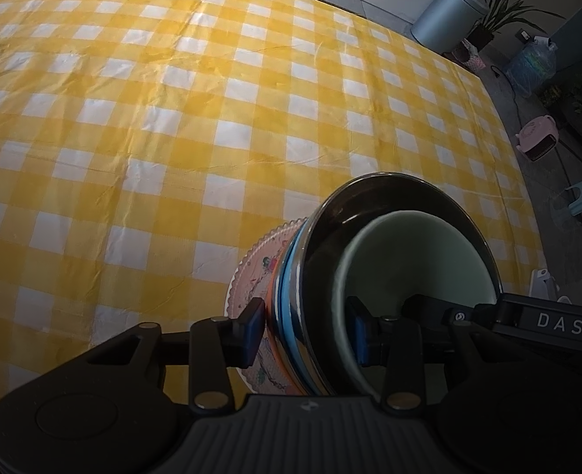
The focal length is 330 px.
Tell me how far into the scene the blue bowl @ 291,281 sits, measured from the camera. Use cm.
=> Approx. 11.9 cm.
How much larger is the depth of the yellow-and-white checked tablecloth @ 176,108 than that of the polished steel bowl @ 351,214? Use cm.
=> Approx. 11.8 cm.
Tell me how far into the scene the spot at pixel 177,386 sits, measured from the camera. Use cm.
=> Approx. 18.7 cm.
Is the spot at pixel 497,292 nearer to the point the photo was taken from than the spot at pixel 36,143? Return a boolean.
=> True
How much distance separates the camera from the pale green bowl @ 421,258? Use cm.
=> Approx. 15.7 cm.
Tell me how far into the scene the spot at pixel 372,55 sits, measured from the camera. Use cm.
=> Approx. 40.2 cm.
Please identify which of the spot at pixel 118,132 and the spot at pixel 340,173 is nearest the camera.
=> The spot at pixel 118,132.
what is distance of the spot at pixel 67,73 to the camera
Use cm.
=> Approx. 23.3 cm.
